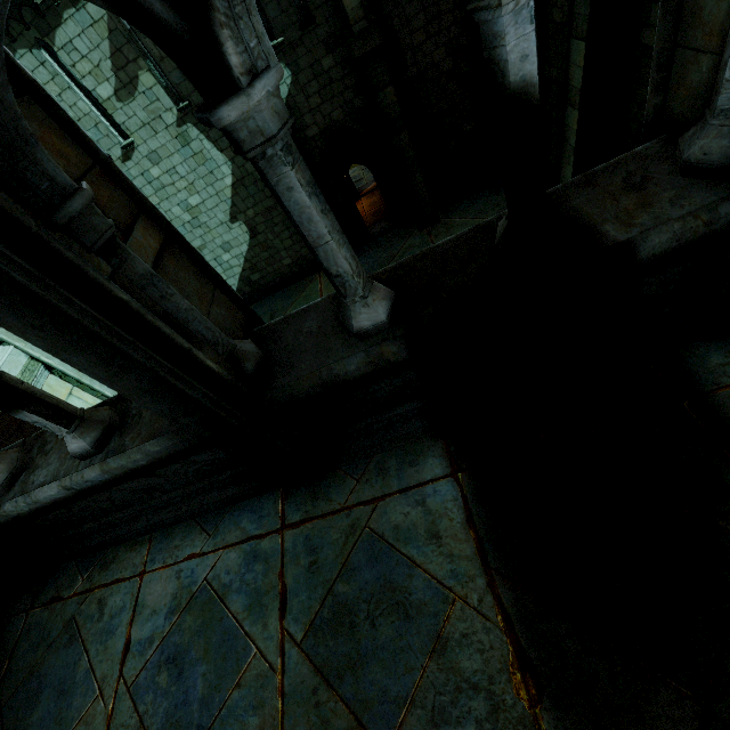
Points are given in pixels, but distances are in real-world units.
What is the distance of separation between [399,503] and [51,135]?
2698 millimetres

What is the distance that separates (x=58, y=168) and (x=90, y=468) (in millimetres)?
1983

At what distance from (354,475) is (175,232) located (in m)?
2.01

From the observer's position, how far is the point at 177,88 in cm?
998

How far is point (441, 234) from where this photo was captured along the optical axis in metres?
12.3

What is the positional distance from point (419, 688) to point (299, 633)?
79 cm

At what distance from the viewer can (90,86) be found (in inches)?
382

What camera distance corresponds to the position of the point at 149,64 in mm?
9562

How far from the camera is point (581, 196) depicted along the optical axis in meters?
2.05

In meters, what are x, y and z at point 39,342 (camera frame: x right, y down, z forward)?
(-1.38, -0.09, 1.55)

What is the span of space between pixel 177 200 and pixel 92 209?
41.2 feet

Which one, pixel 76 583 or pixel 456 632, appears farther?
pixel 76 583

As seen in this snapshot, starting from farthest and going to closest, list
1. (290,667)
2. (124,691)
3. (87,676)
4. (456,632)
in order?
(87,676)
(124,691)
(290,667)
(456,632)

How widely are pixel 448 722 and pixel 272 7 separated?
13.2m

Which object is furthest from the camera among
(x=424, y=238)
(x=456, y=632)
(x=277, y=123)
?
(x=424, y=238)

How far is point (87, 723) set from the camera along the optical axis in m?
2.52

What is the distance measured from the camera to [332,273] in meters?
1.86

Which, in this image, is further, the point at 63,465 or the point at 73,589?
the point at 73,589

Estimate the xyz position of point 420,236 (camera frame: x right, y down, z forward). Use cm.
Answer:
(192, -446, 1269)

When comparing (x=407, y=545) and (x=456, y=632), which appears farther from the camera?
(x=407, y=545)

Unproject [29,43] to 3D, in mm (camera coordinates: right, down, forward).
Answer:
(-8247, -7883, 8961)

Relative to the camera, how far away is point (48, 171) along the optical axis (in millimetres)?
1406

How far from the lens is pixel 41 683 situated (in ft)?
9.37
